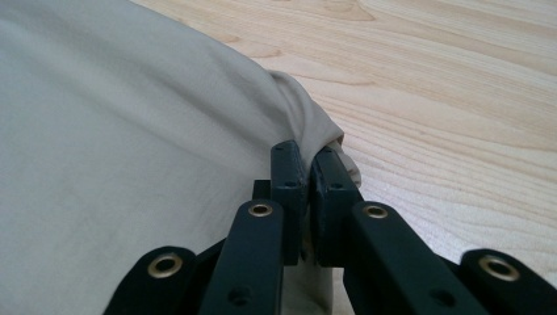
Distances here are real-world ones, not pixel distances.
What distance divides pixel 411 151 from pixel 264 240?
11.9cm

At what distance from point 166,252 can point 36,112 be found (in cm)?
15.2

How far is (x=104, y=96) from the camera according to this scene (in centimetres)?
14.8

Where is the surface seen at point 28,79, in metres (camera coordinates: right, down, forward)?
(-0.144, -0.045, 0.164)

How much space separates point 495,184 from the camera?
142 mm

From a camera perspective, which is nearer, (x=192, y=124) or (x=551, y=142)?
(x=192, y=124)

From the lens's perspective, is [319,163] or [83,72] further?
[83,72]

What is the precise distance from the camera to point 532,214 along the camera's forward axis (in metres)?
0.134

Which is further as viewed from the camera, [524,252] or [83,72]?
[83,72]

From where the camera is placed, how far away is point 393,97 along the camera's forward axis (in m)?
0.171

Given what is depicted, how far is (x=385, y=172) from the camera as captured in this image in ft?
0.482

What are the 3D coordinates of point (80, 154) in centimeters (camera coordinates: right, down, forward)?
(-9.5, -0.1, 13.6)

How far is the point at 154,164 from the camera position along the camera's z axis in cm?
13.0

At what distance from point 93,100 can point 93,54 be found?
2.8 cm

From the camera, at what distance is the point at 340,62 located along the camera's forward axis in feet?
0.614

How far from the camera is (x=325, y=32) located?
202 millimetres

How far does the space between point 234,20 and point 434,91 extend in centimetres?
14.7
